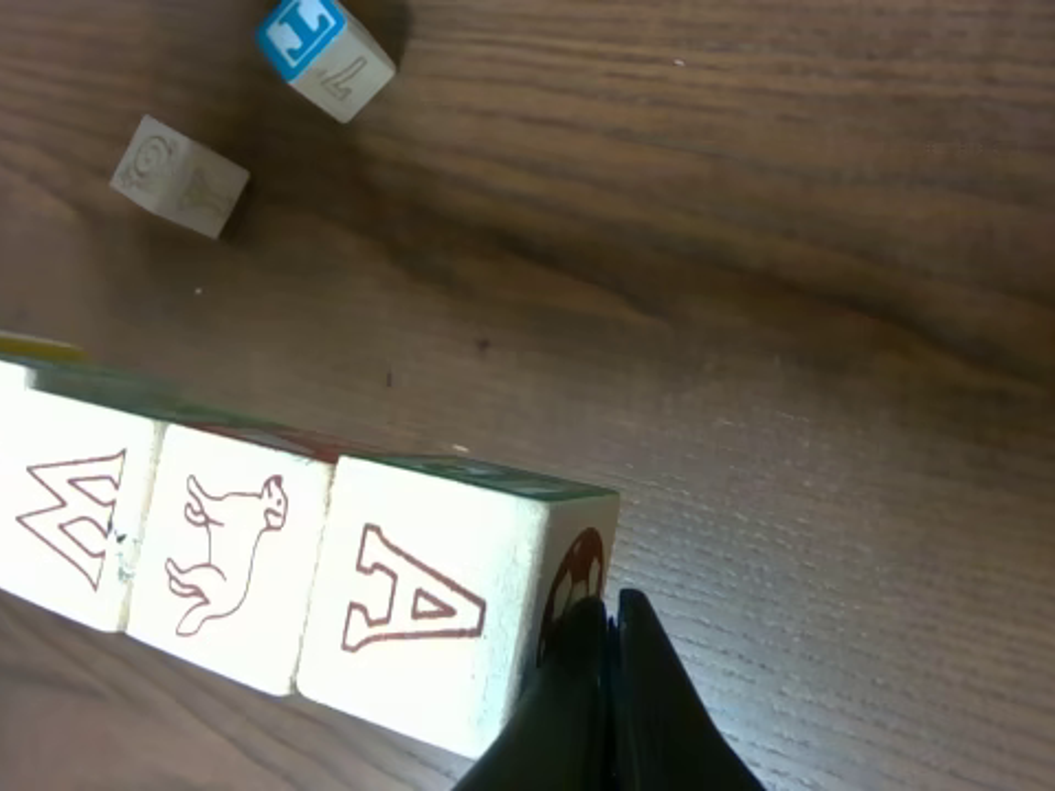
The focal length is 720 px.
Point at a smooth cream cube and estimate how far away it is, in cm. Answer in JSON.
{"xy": [469, 541], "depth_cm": 8.0}
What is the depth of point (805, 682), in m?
0.19
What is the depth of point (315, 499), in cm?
8.7
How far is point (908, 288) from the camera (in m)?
0.19
